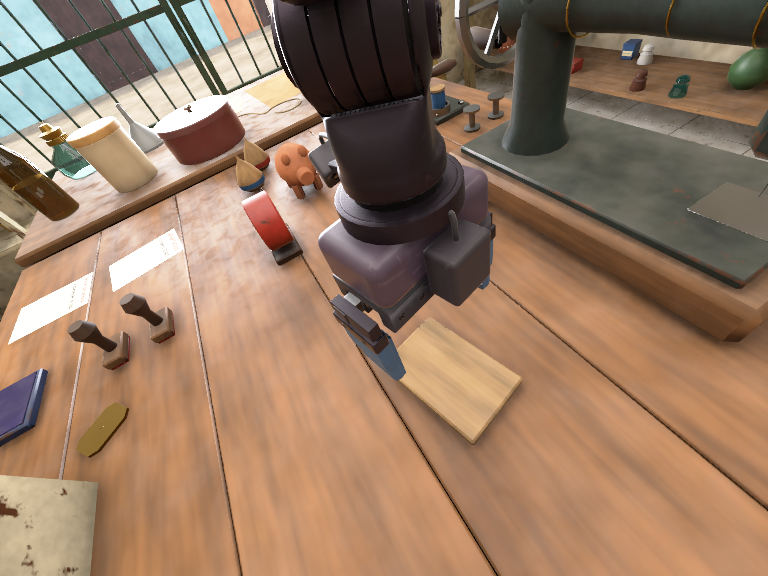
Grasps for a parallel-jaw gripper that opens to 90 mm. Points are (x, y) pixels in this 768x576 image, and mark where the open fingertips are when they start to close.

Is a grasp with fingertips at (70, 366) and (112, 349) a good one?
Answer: No

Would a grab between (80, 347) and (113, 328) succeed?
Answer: Yes

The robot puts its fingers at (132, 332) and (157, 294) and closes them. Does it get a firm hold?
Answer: Yes

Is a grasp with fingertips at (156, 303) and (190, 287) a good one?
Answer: No

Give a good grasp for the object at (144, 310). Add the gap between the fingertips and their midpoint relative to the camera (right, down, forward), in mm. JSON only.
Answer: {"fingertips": [[129, 320], [161, 303]], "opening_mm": 47, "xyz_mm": [-338, 34, 462]}

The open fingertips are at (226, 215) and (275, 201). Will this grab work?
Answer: No

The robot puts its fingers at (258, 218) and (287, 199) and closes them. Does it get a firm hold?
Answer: No

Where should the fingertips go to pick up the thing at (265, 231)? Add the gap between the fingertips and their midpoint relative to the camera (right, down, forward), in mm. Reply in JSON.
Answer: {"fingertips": [[248, 229], [285, 210]], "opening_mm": 61, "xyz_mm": [-177, -103, 494]}

